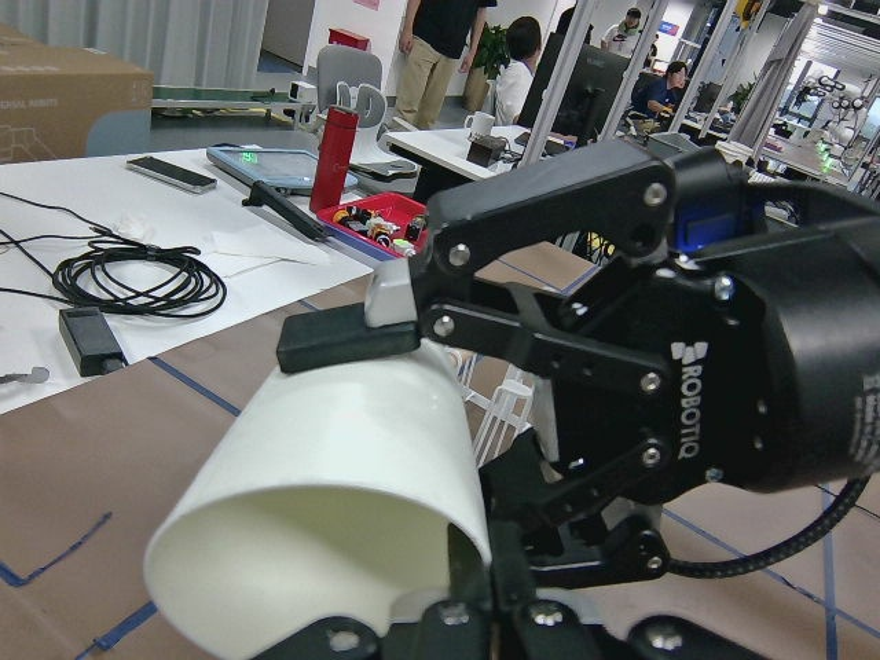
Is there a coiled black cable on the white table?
Yes, there is.
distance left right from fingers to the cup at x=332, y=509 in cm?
left 4.5 cm
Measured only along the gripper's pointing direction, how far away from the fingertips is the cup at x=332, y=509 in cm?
~2.8 cm
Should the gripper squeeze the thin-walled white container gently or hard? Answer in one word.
Gently
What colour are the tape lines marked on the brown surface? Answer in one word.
Blue
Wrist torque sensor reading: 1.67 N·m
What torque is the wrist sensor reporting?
The wrist sensor is reporting a torque of 1.67 N·m.
